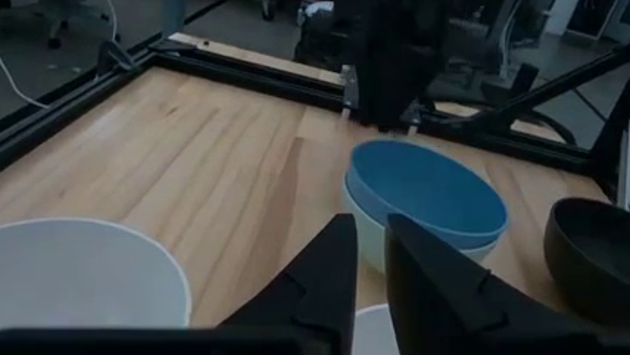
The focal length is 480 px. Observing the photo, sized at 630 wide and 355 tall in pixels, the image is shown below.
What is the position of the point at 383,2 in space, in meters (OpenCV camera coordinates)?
(0.054, -0.138, 0.368)

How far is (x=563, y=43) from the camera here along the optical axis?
5.070 meters

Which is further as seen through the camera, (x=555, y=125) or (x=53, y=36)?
(x=53, y=36)

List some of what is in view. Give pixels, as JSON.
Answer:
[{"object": "pale mint bowl", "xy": [367, 226]}]

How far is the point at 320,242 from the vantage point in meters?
0.089

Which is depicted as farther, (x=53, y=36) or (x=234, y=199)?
(x=53, y=36)

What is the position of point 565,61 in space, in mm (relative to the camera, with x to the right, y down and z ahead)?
(2469, -1143, 4526)

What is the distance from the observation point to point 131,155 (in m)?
0.530

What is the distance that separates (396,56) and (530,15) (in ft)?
16.226

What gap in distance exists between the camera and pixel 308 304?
6.5cm

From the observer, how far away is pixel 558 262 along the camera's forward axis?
449 millimetres

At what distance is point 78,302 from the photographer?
0.340 m

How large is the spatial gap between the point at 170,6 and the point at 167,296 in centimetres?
237.6

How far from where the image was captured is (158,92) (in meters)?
0.686

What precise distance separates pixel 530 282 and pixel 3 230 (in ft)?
1.533

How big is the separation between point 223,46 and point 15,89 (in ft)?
7.182

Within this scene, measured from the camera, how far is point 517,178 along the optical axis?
2.310 feet
